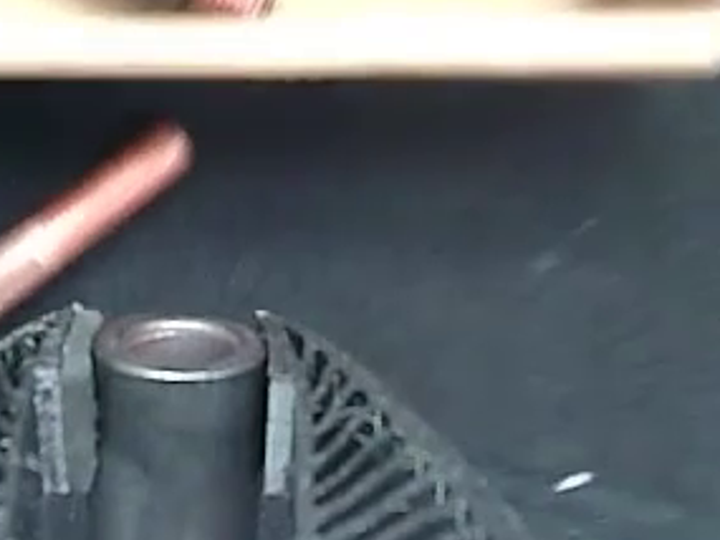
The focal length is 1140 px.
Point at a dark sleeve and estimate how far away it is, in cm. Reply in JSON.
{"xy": [175, 490], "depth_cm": 12.3}
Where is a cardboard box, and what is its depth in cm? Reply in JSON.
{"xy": [155, 46], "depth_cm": 16.6}
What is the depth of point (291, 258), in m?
0.207
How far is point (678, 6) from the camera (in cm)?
17.5
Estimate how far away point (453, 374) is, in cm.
20.3
